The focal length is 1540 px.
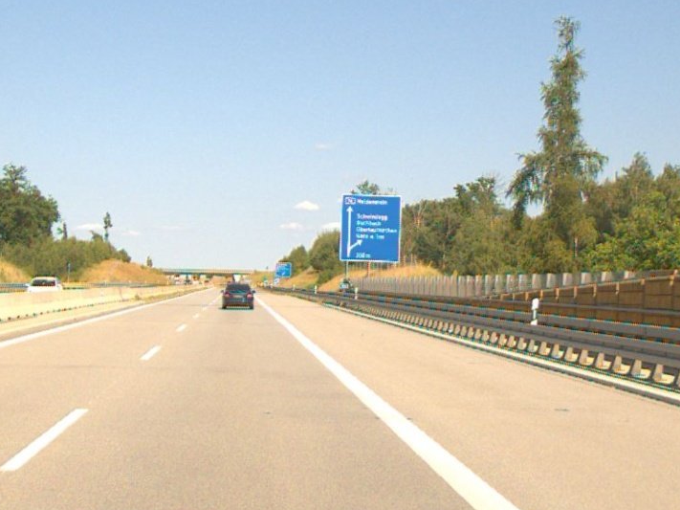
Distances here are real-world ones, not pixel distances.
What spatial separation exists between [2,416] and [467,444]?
533cm

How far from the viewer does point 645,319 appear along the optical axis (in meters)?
30.1

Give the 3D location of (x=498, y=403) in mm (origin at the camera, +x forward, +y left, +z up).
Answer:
(19714, -2012, -1799)

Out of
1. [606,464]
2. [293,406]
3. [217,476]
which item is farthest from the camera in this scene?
[293,406]

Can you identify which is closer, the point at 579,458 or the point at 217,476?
the point at 217,476

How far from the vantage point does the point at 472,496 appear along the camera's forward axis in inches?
436

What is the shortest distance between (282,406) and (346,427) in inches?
108

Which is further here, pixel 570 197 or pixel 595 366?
pixel 570 197

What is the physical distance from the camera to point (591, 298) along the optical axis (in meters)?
34.8

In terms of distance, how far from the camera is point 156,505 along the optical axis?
10.6m

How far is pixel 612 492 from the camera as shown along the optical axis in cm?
1148

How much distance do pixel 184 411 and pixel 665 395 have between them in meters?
7.24

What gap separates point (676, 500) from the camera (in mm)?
11029

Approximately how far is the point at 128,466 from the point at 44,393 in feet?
26.4

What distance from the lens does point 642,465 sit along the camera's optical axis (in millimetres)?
13130

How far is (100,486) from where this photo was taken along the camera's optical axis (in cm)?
1122

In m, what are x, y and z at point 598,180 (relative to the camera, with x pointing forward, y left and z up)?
(64.11, -10.60, 2.91)

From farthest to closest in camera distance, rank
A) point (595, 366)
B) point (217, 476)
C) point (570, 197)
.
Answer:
point (570, 197) > point (595, 366) > point (217, 476)

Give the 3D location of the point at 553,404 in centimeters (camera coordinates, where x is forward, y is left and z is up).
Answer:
(1967, -270, -180)

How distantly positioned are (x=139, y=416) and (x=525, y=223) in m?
50.6

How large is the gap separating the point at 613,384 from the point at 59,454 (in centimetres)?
1259

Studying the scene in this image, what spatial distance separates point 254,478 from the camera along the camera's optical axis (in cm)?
1197
